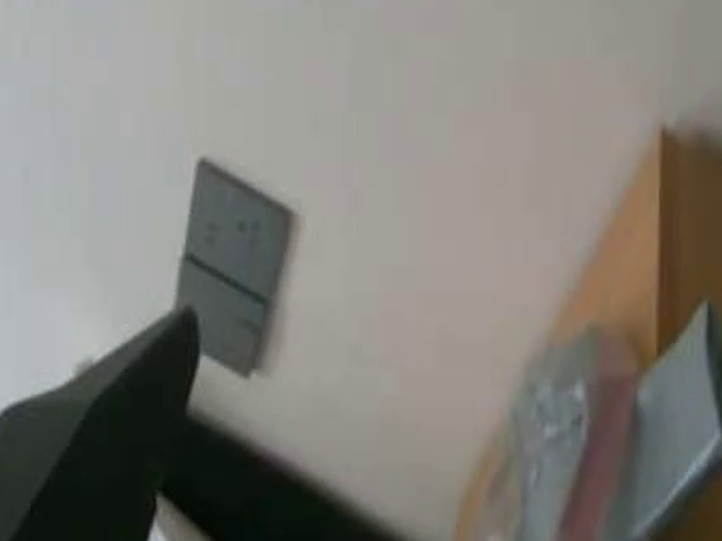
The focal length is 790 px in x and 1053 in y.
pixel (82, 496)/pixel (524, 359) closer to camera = pixel (82, 496)
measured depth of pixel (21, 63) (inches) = 28.5
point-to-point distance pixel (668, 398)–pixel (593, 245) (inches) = 11.3
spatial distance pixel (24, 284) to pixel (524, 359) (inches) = 20.5
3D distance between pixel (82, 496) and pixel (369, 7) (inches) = 20.6
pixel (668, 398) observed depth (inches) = 13.8
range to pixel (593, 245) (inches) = 24.6
